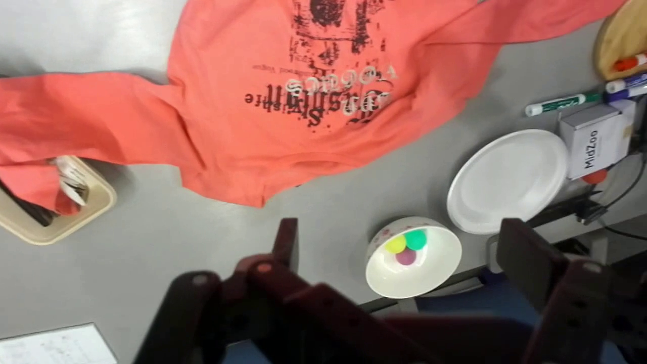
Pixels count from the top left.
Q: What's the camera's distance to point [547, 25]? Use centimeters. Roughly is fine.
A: Looks like 53 centimeters.
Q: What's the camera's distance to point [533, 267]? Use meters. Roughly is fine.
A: Around 0.13 meters.
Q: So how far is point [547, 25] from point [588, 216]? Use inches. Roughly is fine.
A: Estimated: 17 inches.
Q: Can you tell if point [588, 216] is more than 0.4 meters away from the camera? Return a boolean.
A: true
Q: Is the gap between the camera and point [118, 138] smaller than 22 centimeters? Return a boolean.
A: false
